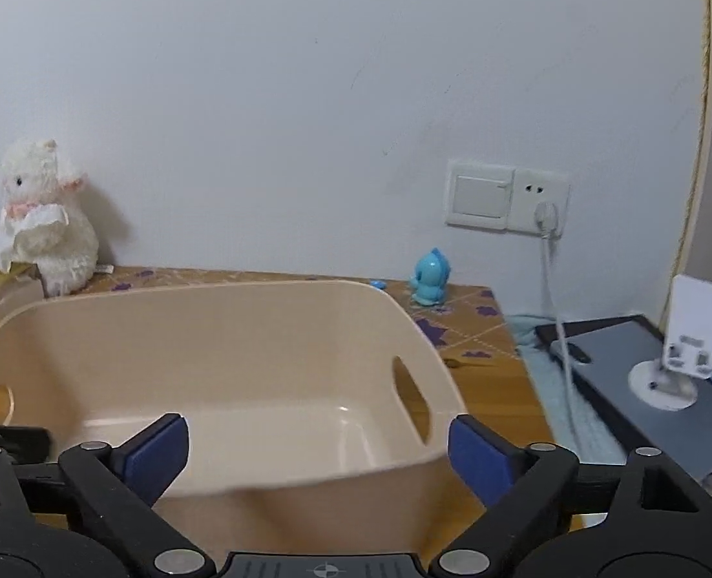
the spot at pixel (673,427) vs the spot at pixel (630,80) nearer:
the spot at pixel (673,427)
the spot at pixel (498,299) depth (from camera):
69.5 centimeters
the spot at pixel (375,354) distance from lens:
36.4 centimeters
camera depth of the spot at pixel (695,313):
45.2 centimeters
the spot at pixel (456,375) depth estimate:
47.0 centimeters
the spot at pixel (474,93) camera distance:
57.7 centimeters
